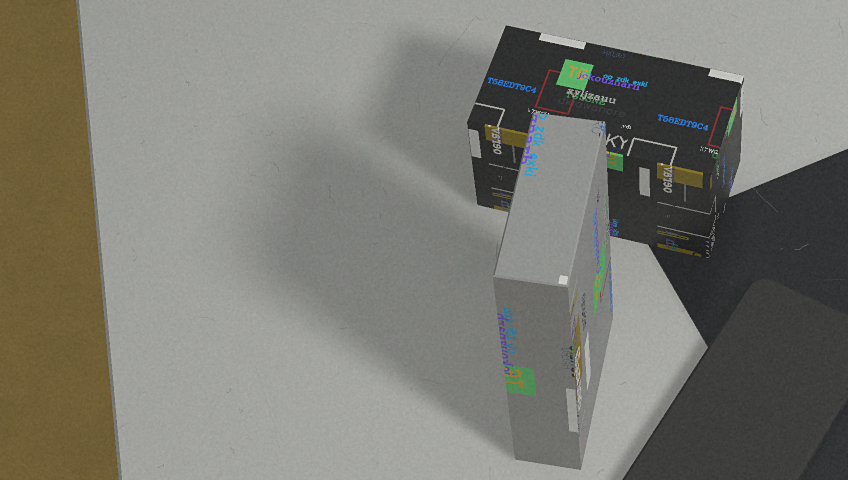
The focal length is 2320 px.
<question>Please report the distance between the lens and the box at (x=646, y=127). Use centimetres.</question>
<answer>about 114 cm</answer>
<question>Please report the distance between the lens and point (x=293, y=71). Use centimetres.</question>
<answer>about 128 cm</answer>
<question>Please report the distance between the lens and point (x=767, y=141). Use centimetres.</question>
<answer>about 122 cm</answer>
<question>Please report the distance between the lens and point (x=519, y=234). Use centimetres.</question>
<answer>about 100 cm</answer>
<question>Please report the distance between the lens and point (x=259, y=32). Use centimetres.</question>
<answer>about 129 cm</answer>
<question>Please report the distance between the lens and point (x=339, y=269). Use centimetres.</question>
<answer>about 120 cm</answer>
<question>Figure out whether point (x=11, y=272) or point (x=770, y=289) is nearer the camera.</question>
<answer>point (x=770, y=289)</answer>
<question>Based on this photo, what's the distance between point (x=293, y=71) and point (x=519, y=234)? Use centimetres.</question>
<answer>about 31 cm</answer>
